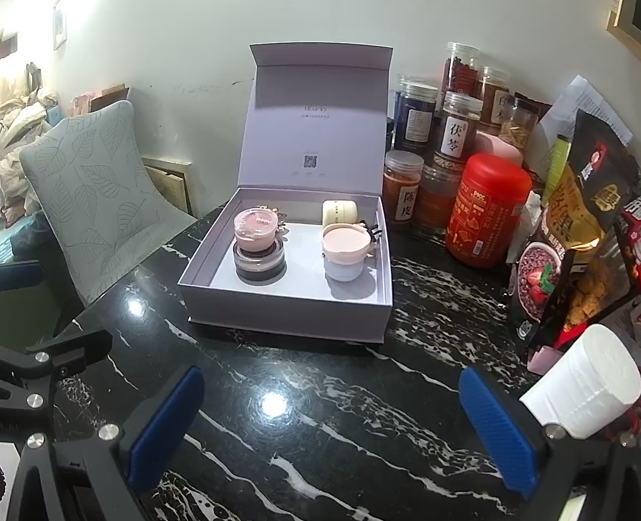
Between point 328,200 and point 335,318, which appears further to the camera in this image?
point 328,200

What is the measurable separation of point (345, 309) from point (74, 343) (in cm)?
23.2

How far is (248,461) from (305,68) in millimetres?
542

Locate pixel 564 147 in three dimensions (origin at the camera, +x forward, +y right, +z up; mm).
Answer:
(329, 365, 179)

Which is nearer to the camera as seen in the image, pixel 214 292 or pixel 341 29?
pixel 214 292

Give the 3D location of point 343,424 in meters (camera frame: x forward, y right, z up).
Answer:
(0.246, 0.020, -0.147)

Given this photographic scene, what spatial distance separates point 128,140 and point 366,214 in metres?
0.864

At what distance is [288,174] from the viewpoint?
454 millimetres

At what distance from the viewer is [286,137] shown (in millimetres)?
449

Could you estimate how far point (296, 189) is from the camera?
457 millimetres

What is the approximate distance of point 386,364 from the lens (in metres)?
0.296

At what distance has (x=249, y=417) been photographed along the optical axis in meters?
0.248

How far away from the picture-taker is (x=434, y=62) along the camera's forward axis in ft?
1.425

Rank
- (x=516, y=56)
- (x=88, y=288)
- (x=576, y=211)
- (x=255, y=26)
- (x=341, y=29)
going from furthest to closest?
1. (x=88, y=288)
2. (x=255, y=26)
3. (x=341, y=29)
4. (x=516, y=56)
5. (x=576, y=211)

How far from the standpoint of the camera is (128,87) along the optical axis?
2.916 ft

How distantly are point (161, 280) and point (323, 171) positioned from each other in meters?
0.284

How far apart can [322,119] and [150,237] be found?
28.48 inches

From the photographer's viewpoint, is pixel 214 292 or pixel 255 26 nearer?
pixel 214 292

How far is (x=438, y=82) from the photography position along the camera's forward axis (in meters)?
0.448

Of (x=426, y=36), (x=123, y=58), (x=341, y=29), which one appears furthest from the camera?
(x=123, y=58)

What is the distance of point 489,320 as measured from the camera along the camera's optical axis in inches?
13.44

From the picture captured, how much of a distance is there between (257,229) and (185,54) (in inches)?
29.28

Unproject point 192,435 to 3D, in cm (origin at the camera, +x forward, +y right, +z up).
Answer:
(22.8, -11.9, -15.8)
